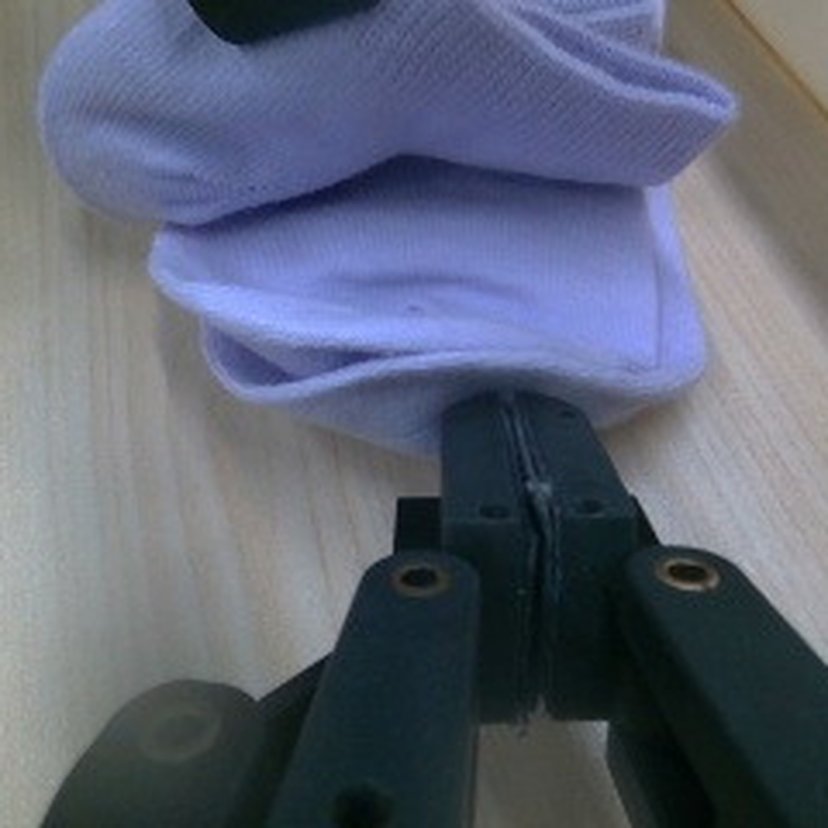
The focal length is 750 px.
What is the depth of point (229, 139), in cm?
10.2
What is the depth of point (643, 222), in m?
0.109
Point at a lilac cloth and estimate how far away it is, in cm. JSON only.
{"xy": [488, 108], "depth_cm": 9.9}
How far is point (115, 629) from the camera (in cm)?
10.8
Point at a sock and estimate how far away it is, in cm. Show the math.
Pixel: (201, 129)
Edge pixels: (39, 112), (733, 112)
Size in the image = 733 - 39 = 694 px
Actual size ≈ 9.4 cm
Depth = focal length · actual size / size in the image = 750 · 9.4 / 694 = 10.2 cm
